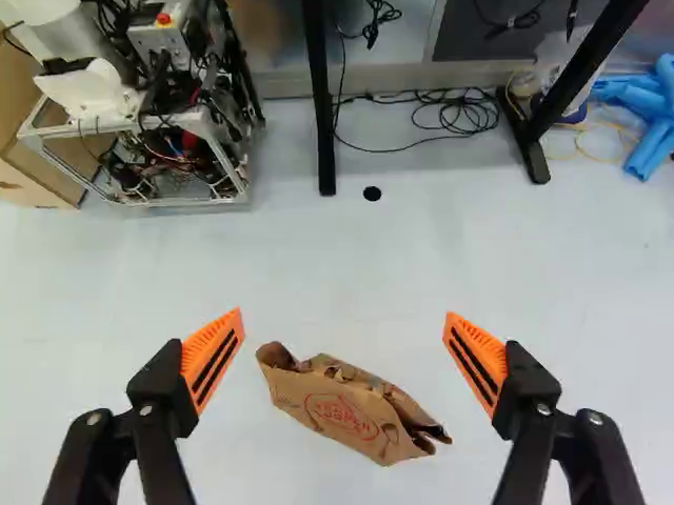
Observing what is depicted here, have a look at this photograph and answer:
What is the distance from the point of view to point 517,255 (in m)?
0.912

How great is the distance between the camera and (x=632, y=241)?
36.82 inches

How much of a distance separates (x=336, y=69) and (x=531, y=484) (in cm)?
141.3

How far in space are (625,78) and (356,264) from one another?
62.80 inches

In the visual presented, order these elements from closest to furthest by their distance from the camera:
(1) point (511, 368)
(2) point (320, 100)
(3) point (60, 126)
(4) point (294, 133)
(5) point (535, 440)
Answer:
(5) point (535, 440)
(1) point (511, 368)
(3) point (60, 126)
(2) point (320, 100)
(4) point (294, 133)

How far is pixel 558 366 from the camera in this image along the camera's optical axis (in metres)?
0.771

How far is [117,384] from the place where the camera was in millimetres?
766

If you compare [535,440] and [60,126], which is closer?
[535,440]

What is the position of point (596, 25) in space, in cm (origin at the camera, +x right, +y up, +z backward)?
(75.7, 71.7, -70.7)

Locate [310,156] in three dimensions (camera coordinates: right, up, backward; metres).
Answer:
(-0.152, 0.456, -1.075)

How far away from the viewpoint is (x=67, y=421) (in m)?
0.731

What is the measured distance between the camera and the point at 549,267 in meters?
0.894

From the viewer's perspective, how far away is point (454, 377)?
76.3cm

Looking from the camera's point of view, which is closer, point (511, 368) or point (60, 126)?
point (511, 368)

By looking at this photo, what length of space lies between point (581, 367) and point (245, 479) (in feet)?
3.419

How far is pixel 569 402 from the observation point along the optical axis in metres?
0.731

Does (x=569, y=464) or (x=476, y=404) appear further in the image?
(x=476, y=404)

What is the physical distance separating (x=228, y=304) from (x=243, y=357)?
182 mm

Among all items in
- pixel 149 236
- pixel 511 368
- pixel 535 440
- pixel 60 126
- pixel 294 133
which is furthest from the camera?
pixel 294 133

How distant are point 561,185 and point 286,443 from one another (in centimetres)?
138.7

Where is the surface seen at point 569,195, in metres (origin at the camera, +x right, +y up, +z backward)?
(0.914, 0.278, -1.014)

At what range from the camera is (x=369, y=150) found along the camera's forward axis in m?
1.087

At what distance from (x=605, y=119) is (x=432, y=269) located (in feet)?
4.094
